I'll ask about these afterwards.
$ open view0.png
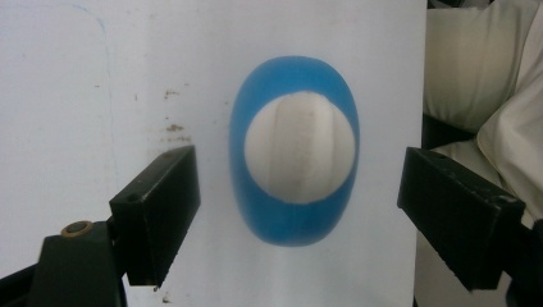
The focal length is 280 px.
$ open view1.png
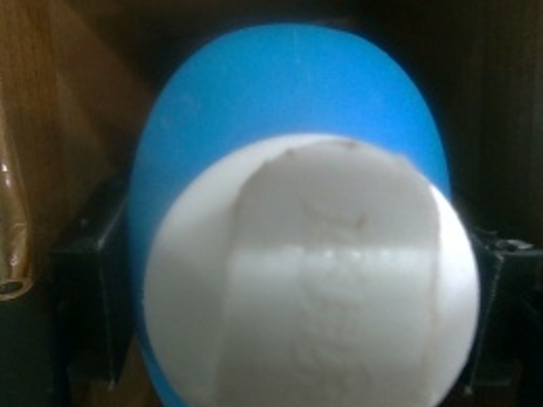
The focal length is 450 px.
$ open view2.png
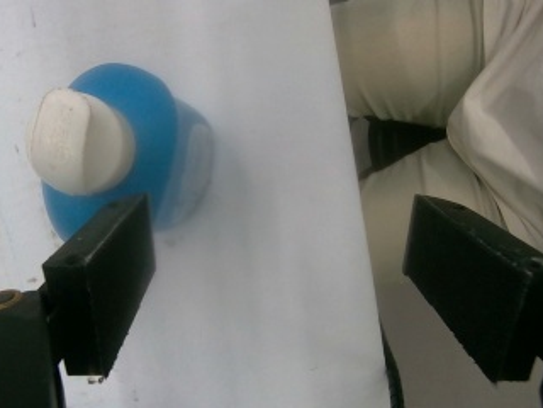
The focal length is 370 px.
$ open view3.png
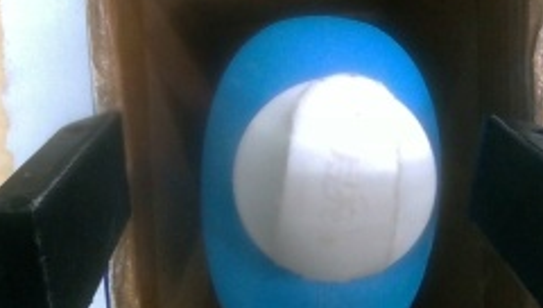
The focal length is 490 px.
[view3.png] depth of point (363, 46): 12 centimetres
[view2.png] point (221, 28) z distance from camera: 29 centimetres
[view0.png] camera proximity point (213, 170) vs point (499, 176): point (213, 170)
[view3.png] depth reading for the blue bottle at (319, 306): 11 centimetres
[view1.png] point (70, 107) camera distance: 10 centimetres
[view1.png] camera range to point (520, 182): 9 centimetres
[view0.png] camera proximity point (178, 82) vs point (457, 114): point (178, 82)
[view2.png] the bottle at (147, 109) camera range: 14 centimetres
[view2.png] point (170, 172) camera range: 14 centimetres
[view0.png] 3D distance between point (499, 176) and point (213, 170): 39 centimetres
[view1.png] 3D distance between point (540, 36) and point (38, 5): 10 centimetres
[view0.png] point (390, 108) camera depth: 26 centimetres
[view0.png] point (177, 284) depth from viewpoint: 29 centimetres
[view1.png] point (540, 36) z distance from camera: 8 centimetres
